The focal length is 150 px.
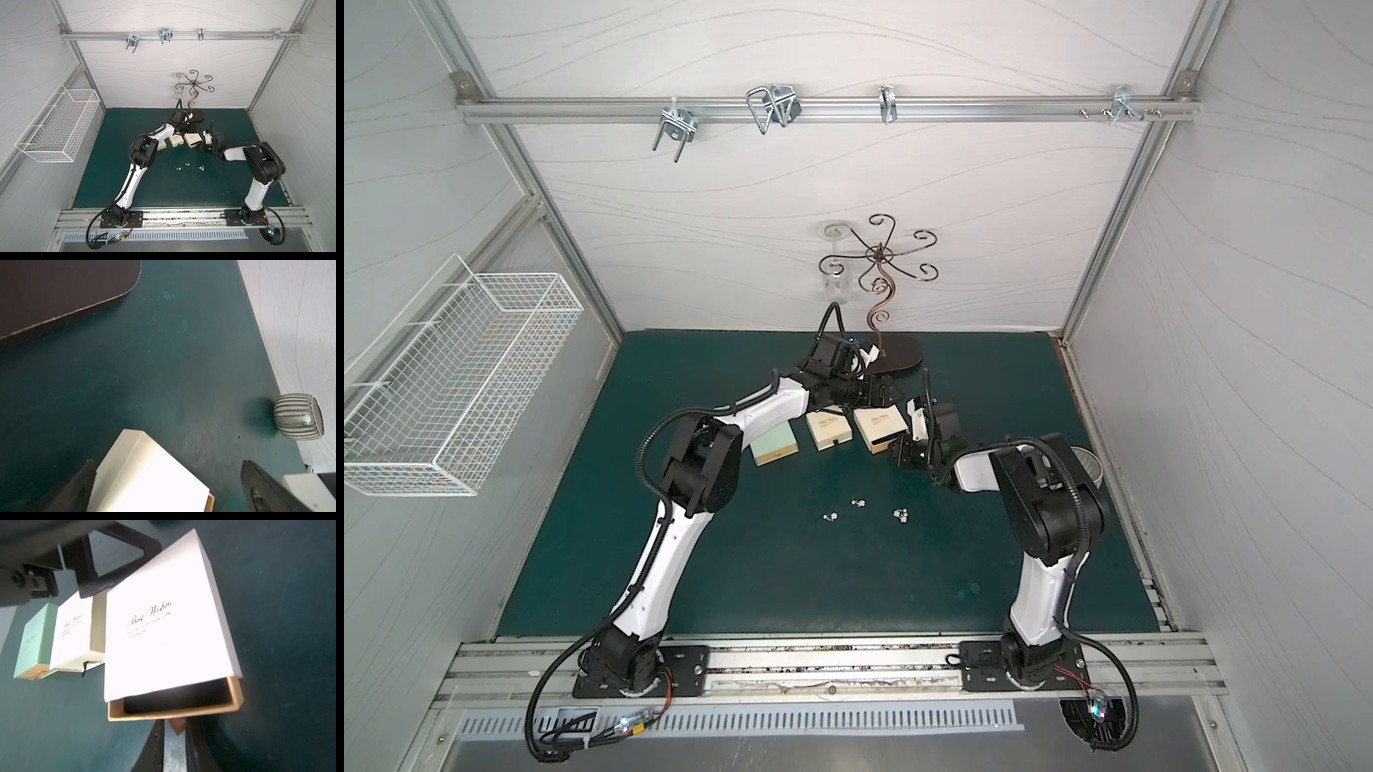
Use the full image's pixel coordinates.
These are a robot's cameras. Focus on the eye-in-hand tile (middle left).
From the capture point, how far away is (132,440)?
0.110 metres

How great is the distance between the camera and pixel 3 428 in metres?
0.092

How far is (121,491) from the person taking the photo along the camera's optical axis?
0.094 metres

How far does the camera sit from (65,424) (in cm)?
11.1

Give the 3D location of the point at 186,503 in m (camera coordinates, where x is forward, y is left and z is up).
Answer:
(0.122, -0.015, -0.087)

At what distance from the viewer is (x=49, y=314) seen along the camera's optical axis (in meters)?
0.097

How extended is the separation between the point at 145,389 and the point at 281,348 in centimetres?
45.0

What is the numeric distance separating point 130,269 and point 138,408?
0.405ft

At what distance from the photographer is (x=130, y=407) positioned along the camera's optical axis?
143 millimetres

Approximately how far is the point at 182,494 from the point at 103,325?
0.150m

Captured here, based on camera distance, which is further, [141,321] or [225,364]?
[225,364]

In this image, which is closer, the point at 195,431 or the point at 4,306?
the point at 4,306

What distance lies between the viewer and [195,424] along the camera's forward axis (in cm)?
19.5

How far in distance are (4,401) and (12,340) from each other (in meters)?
0.034

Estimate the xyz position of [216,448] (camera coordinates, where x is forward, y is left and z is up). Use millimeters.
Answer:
(215, -68, -82)

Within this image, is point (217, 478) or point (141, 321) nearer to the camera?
point (141, 321)

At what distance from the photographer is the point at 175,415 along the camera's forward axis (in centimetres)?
17.6
